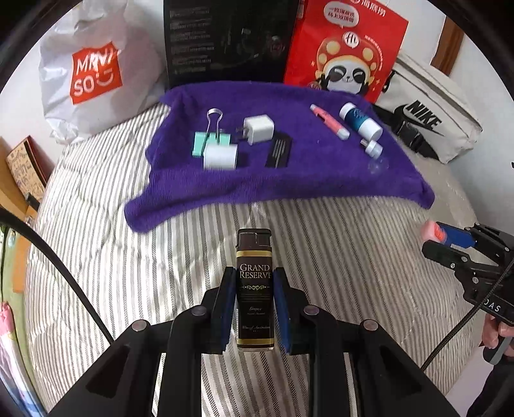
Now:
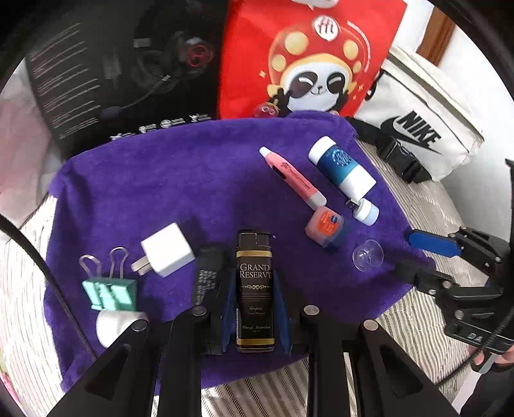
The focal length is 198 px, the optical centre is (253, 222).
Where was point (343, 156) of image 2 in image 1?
[360, 113]
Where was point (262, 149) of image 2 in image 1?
[312, 105]
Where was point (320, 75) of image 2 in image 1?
[348, 69]
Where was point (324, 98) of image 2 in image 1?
[351, 85]
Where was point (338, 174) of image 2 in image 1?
[356, 123]
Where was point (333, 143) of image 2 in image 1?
[354, 106]
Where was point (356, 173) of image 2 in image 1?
[367, 122]
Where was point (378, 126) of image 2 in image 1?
[392, 111]
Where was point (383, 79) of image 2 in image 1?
[395, 77]
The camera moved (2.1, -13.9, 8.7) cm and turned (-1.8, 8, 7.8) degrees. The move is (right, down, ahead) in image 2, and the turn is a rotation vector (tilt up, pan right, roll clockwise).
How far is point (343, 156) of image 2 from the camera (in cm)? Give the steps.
Match in image 1: (360, 113)
Lens distortion: too large to triangulate
Depth ≈ 18.2 cm
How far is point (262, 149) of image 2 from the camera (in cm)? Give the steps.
Match in image 1: (312, 105)
Lens distortion: too large to triangulate
Depth ≈ 20.1 cm
